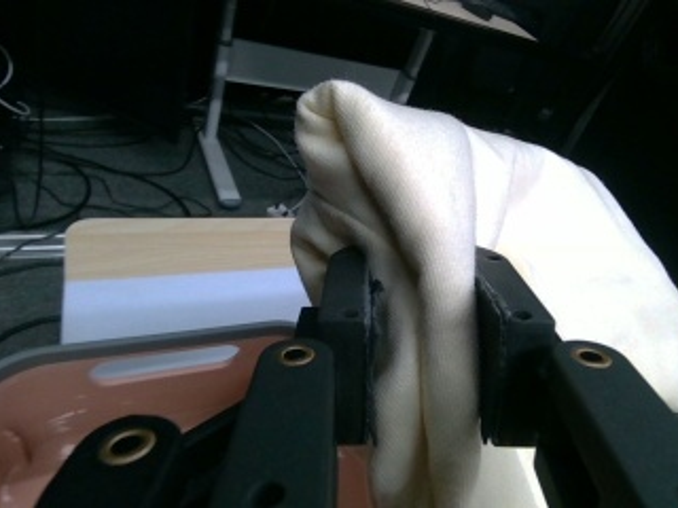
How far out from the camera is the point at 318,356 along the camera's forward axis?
70 mm

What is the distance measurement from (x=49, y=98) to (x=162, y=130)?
0.42 metres

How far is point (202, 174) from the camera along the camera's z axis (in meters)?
1.62

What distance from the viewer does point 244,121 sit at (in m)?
1.92

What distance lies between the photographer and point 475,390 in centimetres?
8.4

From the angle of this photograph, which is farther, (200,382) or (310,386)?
(200,382)

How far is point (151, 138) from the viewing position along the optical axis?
1.67m

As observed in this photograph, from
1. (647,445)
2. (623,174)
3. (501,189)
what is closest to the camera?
(647,445)

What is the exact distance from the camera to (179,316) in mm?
393

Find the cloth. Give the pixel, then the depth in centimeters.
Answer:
(424,318), 8.7 centimeters

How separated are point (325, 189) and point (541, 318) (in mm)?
52

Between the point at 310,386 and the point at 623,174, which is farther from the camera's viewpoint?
the point at 623,174

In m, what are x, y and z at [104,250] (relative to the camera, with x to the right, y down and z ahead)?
(-0.216, -0.003, 0.443)

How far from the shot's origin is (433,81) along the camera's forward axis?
91.51 inches

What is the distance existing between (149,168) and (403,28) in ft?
3.47

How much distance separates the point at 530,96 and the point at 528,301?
9.438ft

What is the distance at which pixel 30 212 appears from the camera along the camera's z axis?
127.6cm

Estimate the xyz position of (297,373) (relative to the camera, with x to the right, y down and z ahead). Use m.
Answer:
(-0.006, 0.017, 0.066)
